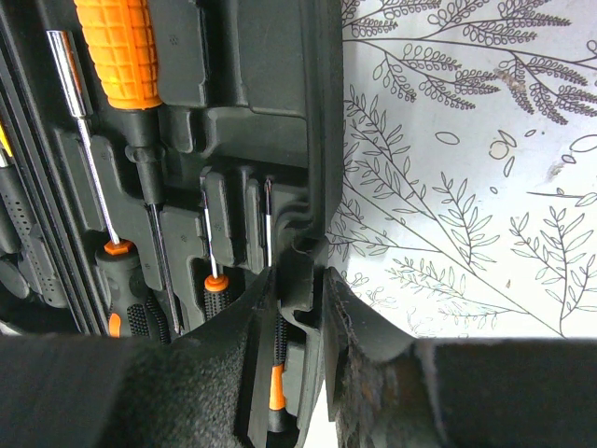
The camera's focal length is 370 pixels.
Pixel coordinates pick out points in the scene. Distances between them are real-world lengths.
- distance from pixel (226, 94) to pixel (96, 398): 5 inches
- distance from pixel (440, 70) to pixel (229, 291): 5 inches
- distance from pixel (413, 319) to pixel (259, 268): 3 inches
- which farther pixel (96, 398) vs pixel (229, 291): Pixel (229, 291)
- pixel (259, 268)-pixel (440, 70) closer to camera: Pixel (440, 70)
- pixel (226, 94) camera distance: 5 inches
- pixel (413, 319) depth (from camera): 6 inches
